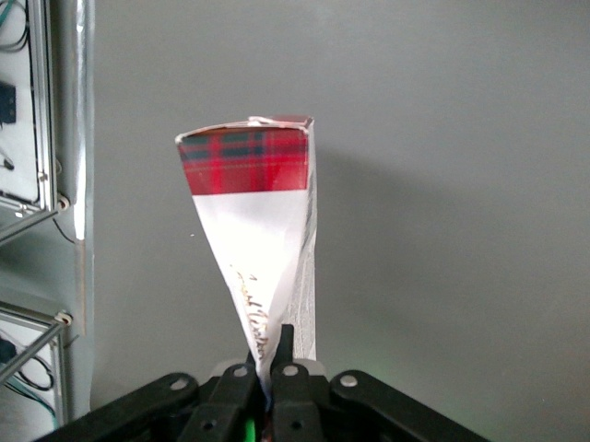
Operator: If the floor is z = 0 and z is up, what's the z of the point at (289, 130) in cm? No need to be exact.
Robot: 39 centimeters
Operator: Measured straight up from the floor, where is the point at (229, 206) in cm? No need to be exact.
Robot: 40 centimeters
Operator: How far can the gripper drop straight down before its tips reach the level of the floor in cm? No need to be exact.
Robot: 39 centimeters
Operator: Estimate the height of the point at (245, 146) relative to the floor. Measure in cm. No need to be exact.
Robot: 39 centimeters
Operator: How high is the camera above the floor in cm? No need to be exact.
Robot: 51 centimeters
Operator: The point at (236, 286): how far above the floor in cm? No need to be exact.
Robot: 41 centimeters
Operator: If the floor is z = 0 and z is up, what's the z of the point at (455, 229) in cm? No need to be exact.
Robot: 0 centimeters
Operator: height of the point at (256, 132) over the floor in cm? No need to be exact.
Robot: 39 centimeters
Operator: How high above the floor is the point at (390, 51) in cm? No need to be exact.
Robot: 0 centimeters
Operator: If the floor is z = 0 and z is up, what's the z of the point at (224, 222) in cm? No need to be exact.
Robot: 40 centimeters
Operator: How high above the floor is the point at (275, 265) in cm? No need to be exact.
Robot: 40 centimeters
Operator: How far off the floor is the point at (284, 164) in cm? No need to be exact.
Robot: 39 centimeters
